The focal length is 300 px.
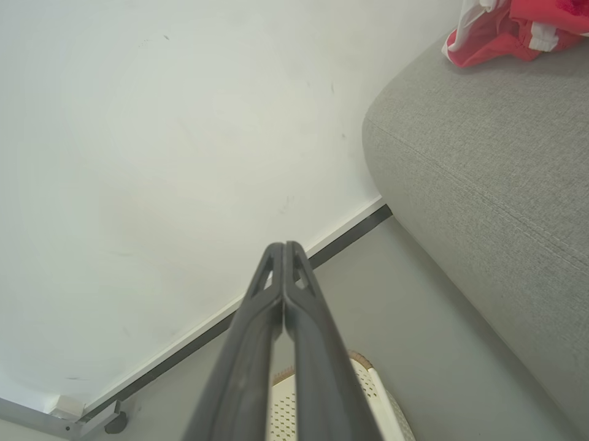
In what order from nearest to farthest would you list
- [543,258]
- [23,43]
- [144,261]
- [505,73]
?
[543,258], [505,73], [23,43], [144,261]

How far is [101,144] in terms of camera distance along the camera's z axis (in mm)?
580

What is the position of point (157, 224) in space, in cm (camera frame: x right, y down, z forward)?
(-30.6, 0.9, 67.5)

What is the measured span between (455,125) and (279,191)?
41.7 centimetres

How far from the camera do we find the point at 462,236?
296mm

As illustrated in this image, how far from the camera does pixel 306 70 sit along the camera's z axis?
579mm

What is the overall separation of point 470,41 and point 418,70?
0.108m

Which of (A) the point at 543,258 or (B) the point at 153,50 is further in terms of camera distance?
(B) the point at 153,50

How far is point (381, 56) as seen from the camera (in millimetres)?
587

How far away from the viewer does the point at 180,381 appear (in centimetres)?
83.0

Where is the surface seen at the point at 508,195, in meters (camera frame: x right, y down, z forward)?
(0.176, -0.021, 0.246)

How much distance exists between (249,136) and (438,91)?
0.363m

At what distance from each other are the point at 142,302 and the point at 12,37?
58.7 cm

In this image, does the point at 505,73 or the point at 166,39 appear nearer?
the point at 505,73

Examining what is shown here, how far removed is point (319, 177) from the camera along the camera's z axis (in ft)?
2.247

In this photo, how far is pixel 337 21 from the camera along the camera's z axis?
548 mm

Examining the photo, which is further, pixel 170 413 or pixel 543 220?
pixel 170 413

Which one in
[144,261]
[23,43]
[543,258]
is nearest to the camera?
[543,258]

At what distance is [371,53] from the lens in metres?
0.581

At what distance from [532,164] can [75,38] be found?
656 millimetres

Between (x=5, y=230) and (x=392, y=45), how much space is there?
87.2 centimetres

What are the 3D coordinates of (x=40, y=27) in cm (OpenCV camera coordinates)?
(-40.5, -30.9, 48.3)

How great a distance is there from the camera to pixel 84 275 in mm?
704
